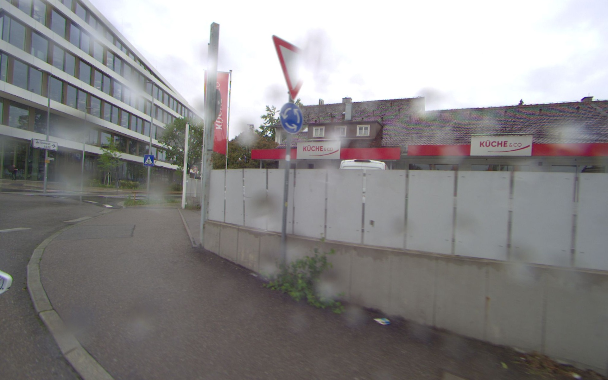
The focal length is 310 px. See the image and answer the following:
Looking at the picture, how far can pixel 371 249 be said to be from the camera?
377 cm

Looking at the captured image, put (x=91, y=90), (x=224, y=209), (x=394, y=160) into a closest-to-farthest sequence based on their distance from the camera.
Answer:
(x=224, y=209) < (x=394, y=160) < (x=91, y=90)

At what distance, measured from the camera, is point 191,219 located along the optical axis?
34.8 feet

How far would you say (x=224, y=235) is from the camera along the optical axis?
5.25m

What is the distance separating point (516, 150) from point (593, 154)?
3.18m

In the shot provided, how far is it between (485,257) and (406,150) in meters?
16.6

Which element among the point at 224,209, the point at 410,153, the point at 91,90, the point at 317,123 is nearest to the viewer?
the point at 317,123

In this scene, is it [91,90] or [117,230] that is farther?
[91,90]

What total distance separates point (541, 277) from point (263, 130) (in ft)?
125

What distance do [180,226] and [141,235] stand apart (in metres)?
1.57

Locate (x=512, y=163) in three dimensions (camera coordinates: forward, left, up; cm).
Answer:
(1835, -1216, 198)

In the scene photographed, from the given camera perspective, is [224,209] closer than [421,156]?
Yes

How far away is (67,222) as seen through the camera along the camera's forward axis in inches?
345

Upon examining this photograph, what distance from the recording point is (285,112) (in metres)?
4.25

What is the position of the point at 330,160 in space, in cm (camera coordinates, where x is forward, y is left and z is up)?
(1898, -155, 223)

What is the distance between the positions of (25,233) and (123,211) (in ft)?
20.6

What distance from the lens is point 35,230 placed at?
7.00 meters

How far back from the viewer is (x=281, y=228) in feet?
15.1

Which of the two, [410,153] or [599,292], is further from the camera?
[410,153]

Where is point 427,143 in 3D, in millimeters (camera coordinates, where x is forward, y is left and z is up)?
(19497, -7588, 3306)

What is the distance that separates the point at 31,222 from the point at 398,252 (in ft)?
31.2

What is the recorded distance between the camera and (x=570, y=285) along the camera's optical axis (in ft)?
9.67

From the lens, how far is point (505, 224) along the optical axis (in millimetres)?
3242
